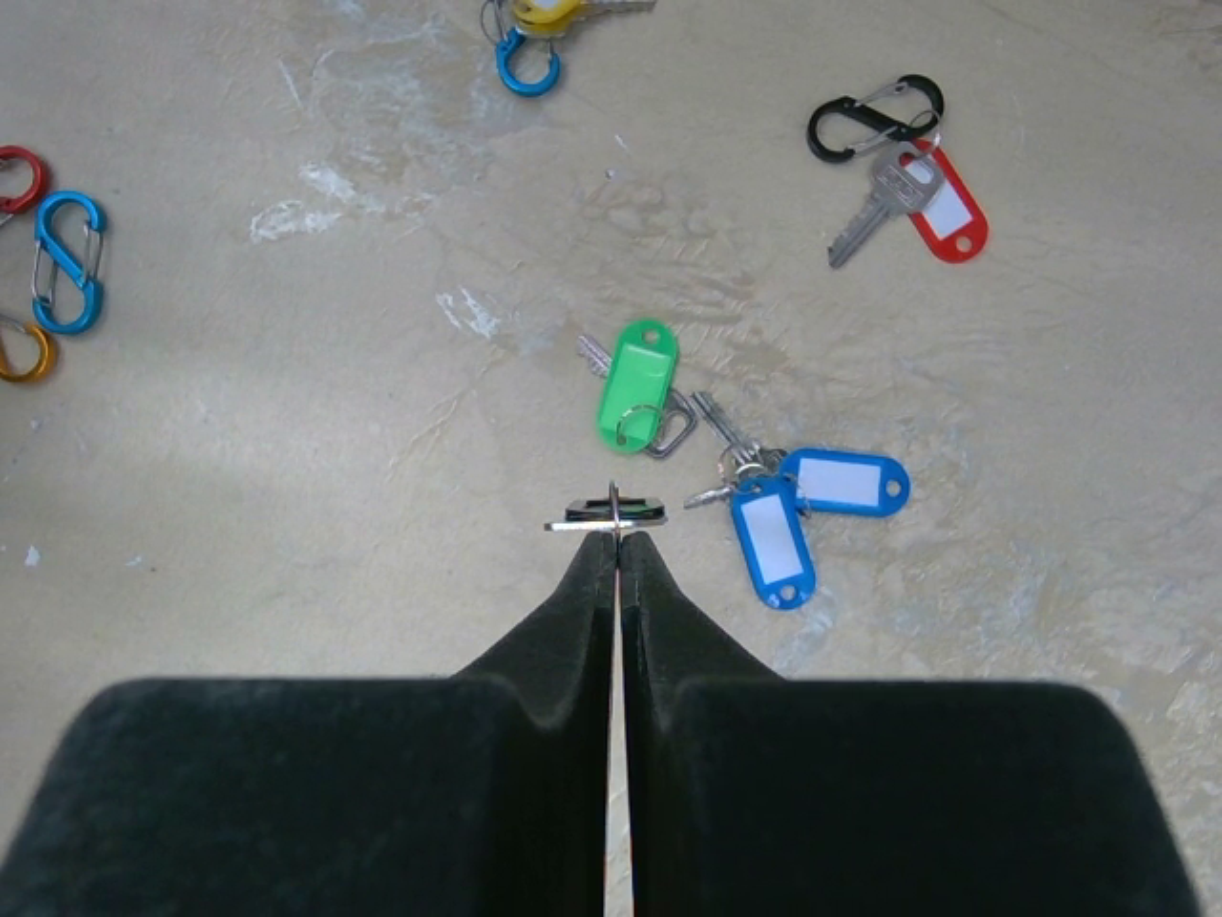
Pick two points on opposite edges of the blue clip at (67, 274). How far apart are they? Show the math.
True size ≈ 5.2 cm
Edge pixels: (66, 333), (70, 192)
Size in pixels = √((70 - 66)² + (333 - 192)²) = 141 px
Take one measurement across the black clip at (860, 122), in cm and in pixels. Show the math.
True size ≈ 5.3 cm
Edge pixels: (807, 141), (941, 96)
Size in pixels = √((941 - 807)² + (141 - 96)²) = 141 px
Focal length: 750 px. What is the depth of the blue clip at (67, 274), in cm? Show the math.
Distance = focal length × true size / size in pixels = 750 × 5.2 / 141 = 27.7 cm
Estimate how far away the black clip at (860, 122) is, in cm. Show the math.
Distance = focal length × true size / size in pixels = 750 × 5.3 / 141 = 28.2 cm
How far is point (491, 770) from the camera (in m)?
0.035
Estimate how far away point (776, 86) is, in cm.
27.6
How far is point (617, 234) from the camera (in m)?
0.274
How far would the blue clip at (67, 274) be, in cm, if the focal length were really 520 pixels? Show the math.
Distance = focal length × true size / size in pixels = 520 × 5.2 / 141 = 19.2 cm
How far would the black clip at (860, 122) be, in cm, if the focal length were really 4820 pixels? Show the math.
Distance = focal length × true size / size in pixels = 4820 × 5.3 / 141 = 181.2 cm
